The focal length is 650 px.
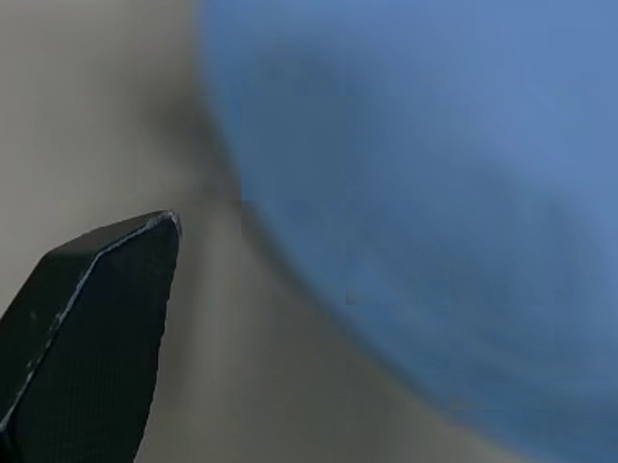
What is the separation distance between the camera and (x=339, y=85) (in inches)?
5.47

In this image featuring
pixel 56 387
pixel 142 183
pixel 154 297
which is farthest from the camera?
pixel 142 183

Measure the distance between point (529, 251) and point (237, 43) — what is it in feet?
0.247

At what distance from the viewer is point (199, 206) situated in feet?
0.400

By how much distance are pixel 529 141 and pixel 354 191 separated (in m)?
0.045

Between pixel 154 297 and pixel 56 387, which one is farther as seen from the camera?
pixel 154 297

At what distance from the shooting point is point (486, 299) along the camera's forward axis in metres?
0.121

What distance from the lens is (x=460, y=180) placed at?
133mm

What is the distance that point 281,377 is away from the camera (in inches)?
4.35

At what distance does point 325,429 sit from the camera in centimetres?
10.7

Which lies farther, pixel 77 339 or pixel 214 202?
pixel 214 202

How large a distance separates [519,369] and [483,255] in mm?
23

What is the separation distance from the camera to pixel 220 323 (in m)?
0.113

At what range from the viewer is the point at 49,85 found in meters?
0.129

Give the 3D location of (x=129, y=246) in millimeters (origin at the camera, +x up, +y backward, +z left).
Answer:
(-2, -85, 23)

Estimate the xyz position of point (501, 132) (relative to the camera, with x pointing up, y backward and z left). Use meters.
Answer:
(0.022, -0.142, -0.043)

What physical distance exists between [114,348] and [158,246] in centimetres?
1.9

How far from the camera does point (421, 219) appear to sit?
127 mm

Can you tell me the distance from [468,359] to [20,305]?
2.98 inches

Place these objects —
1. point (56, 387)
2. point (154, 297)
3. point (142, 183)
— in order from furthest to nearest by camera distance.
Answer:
1. point (142, 183)
2. point (154, 297)
3. point (56, 387)

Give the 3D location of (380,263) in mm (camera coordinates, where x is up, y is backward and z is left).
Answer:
(-6, -122, -14)

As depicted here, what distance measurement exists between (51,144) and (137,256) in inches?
1.96

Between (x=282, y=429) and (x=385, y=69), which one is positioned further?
(x=385, y=69)
